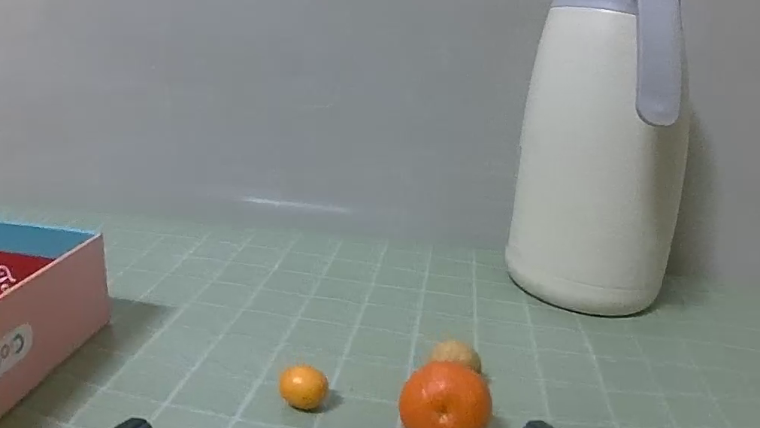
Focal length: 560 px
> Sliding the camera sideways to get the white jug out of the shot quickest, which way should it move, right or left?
left
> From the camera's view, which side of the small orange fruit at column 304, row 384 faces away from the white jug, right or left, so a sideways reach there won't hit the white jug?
left
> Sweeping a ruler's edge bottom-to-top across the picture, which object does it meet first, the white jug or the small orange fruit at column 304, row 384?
the small orange fruit
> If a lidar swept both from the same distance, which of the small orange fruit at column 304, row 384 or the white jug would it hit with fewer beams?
the small orange fruit
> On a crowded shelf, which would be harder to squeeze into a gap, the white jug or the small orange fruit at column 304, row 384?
the white jug
